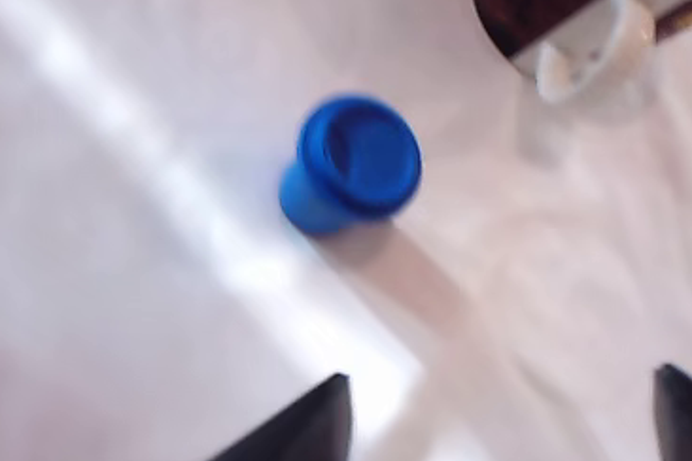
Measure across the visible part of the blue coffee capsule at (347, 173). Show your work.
True span ≈ 3.5 cm
Edge pixels: (327, 101), (362, 223)
Span in the image = √((362 - 327)² + (223 - 101)²) = 127 px
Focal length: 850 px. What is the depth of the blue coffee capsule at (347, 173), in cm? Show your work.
Depth = focal length · true span / span in the image = 850 · 3.5 / 127 = 23.4 cm
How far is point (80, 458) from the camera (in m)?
0.228
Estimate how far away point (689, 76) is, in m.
0.380
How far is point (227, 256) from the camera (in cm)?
26.1
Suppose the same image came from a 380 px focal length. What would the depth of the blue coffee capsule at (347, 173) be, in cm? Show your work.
Depth = focal length · true span / span in the image = 380 · 3.5 / 127 = 10.5 cm
